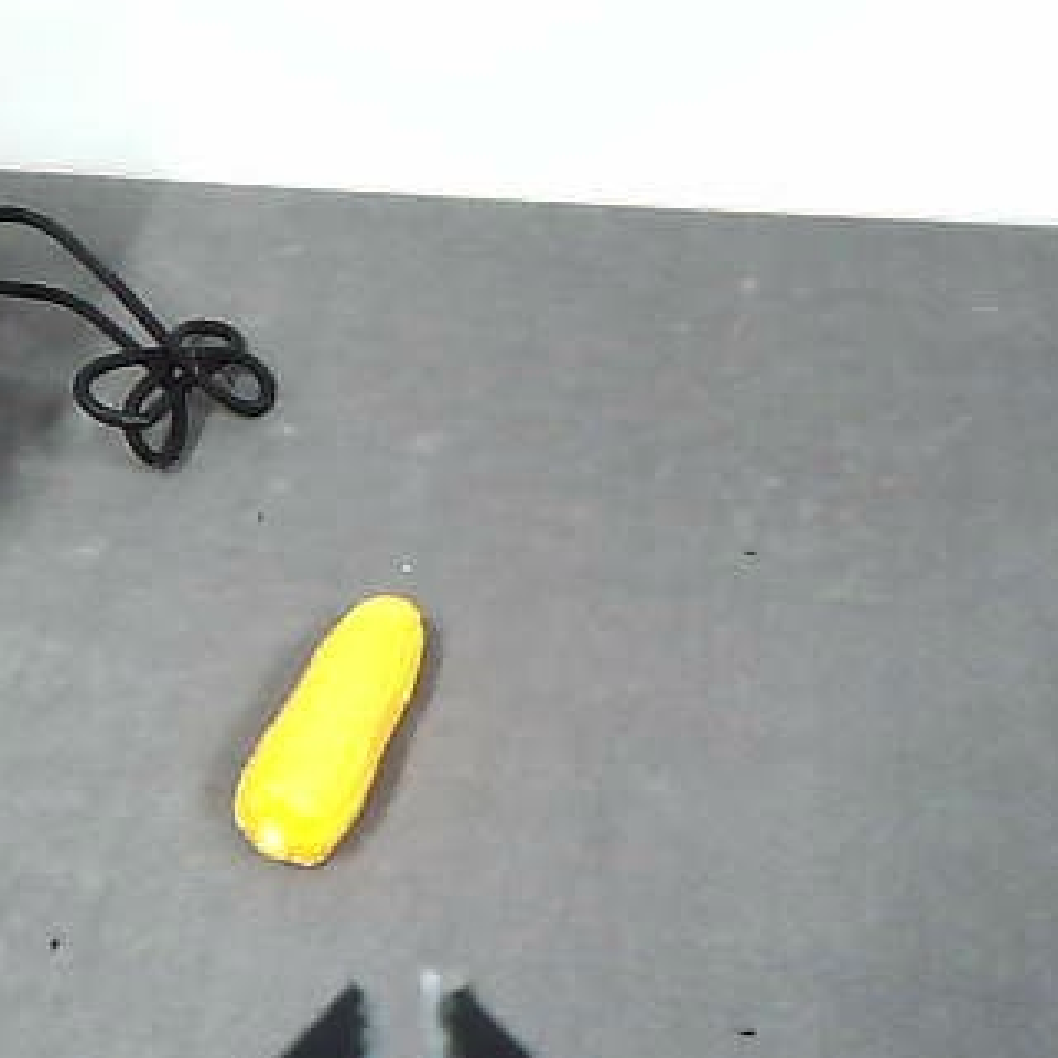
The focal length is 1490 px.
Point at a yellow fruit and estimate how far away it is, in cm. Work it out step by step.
Position in the image: (332, 729)
Endpoints: (283, 698), (387, 756)
Apparent size = sqrt((387 - 283)^2 + (756 - 698)^2) = 119 px
Actual size: about 4.5 cm
Distance from the camera = focal length * actual size / apparent size = 1490 * 4.5 / 119 = 56.3 cm
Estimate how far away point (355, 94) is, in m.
0.817
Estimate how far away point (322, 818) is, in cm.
53.6
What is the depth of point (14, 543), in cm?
67.1
